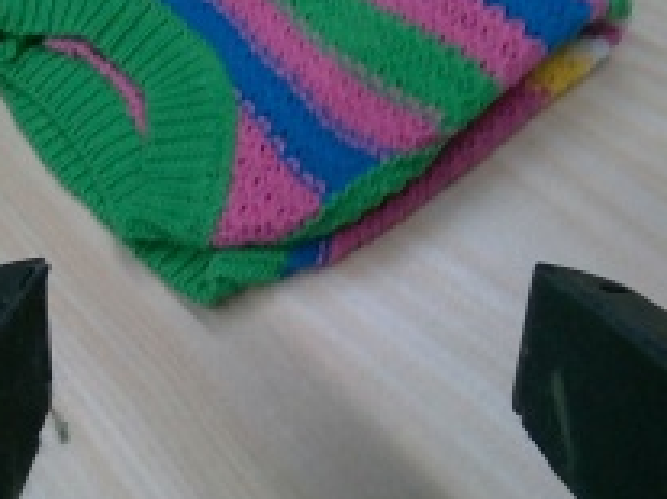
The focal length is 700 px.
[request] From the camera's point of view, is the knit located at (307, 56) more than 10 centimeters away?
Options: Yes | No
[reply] Yes
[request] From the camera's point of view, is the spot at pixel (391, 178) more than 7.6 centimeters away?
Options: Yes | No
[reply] Yes
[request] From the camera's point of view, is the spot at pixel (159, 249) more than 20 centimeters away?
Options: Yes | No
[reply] No
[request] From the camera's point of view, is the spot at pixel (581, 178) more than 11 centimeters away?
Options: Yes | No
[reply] Yes
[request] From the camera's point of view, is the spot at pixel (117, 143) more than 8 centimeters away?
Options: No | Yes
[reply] Yes
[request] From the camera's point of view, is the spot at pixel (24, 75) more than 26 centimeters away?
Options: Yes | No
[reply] No
